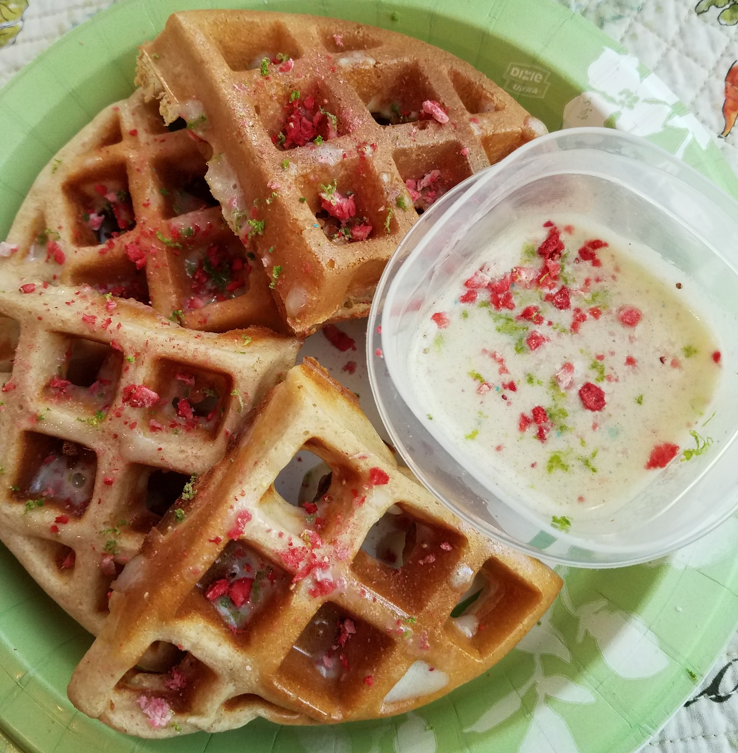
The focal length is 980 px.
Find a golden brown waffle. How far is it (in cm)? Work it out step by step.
Position in the image: (305, 589)
Edge pixels: (80, 664), (538, 562)
Apparent size = √((538 − 80)² + (664 − 562)²) = 469 px
True size ≈ 12.3 cm
Depth = focal length × true size ÷ apparent size = 980 × 12.3 ÷ 469 = 25.7 cm
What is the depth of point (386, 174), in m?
0.269
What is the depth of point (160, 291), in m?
0.278
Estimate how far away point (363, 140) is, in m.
0.270
